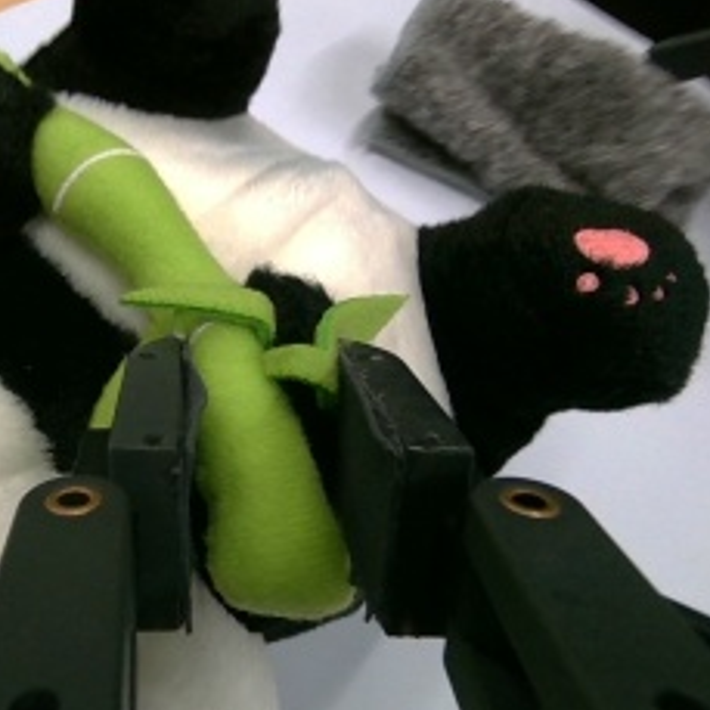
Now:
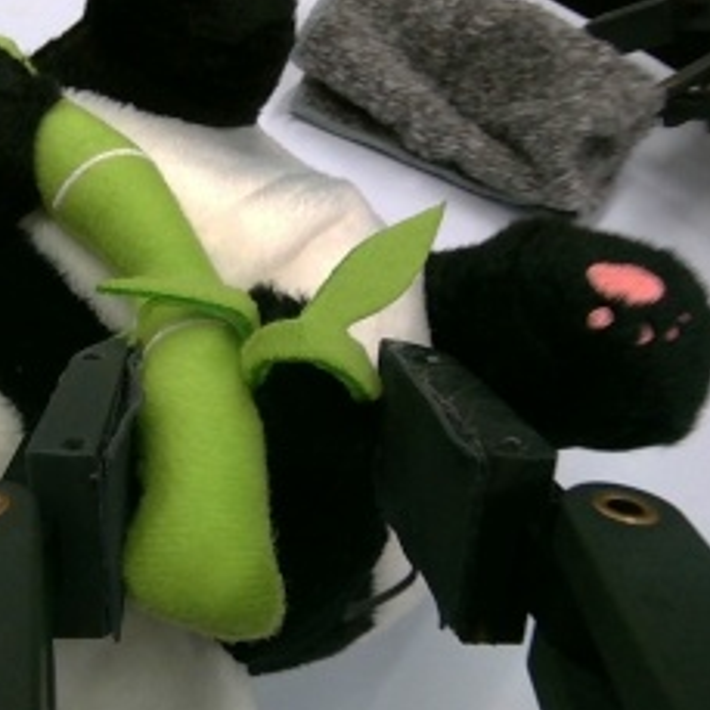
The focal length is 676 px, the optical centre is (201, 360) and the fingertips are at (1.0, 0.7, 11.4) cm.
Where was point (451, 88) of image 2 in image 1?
[528, 125]
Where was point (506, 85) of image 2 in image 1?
[585, 126]
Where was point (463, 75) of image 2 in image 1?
[541, 114]
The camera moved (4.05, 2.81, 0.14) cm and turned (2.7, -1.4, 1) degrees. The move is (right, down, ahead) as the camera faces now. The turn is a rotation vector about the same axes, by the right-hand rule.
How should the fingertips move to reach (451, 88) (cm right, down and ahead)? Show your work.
Same point in image 1: (528, 125)
Lens distortion: small
Corrected for the turn = (528, 125) rotated by (-2.7, 1.4, -1) degrees = (540, 152)
Parallax in x = 540 − 451 = 89 px
Pixels from centre = 540 − 201 = 339 px
Depth = (focal length × move right − pixels from centre × move ahead) / parallax = (676 × 4.05 − 339 × 0.14) / 89 = (2737.8 − 47.46) / 89 = 2690.34 / 89 = 30.2 cm
Right of the camera ≈ 11.2 cm
Down from the camera ≈ -12.3 cm
Offset = (right, down, depth) − fingertips = (11.2, -12.3, 30.2) − (1.0, 0.7, 11.4) = (10.2, -13.0, 18.8) cm
Between the fingers? no
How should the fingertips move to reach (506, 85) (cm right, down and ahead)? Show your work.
Same point in image 1: (585, 126)
Lens distortion: small
Corrected for the turn = (585, 126) rotated by (-2.7, 1.4, -1) degrees = (597, 151)
Parallax in x = 597 − 506 = 91 px
Pixels from centre = 597 − 201 = 396 px
Depth = (focal length × move right − pixels from centre × move ahead) / parallax = (676 × 4.05 − 396 × 0.14) / 91 = (2737.8 − 55.44) / 91 = 2682.36 / 91 = 29.5 cm
Right of the camera = (x − centre x) × depth / focal length = (506 − 201) × 29.5 / 676 = 13.3 cm
Down from the camera = (y − centre y) × depth / focal length = (85 − 360) × 29.5 / 676 = -12.0 cm
Offset = (right, down, depth) − fingertips = (13.3, -12.0, 29.5) − (1.0, 0.7, 11.4) = (12.3, -12.7, 18.1) cm
Between the fingers? no
